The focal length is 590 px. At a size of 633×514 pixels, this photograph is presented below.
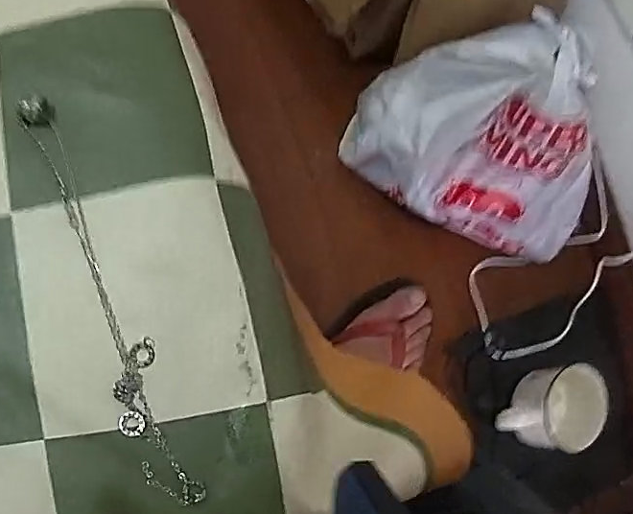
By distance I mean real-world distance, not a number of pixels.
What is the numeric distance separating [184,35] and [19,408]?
158 mm

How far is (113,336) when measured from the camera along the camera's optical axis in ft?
0.604

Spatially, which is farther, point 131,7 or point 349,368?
point 349,368

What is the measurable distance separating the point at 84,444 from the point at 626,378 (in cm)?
74.8

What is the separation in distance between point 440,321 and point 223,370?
527mm

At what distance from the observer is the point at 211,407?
186 mm

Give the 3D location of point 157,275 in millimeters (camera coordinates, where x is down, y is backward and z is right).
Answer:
(6, -192, -53)

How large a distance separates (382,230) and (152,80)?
1.665 feet

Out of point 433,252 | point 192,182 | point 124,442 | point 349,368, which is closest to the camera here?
point 124,442

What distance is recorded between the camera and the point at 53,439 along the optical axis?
0.563 feet

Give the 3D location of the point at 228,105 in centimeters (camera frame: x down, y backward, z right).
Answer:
(-18.2, -69.2, -9.9)

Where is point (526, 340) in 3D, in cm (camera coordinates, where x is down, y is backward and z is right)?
(9.4, -68.7, 26.0)

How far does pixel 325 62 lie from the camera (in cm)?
73.7

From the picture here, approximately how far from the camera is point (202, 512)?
17.8cm

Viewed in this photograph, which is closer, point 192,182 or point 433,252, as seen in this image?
point 192,182

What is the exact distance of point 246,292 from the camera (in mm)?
199

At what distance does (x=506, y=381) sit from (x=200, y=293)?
0.561 metres

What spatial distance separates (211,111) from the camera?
0.216 meters

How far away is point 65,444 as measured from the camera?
17.2 cm

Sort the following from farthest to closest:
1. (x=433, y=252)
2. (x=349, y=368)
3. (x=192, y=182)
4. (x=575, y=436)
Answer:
(x=433, y=252)
(x=575, y=436)
(x=349, y=368)
(x=192, y=182)

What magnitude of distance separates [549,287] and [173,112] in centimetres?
63.5

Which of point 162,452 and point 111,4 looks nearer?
point 162,452

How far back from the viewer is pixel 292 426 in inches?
7.59
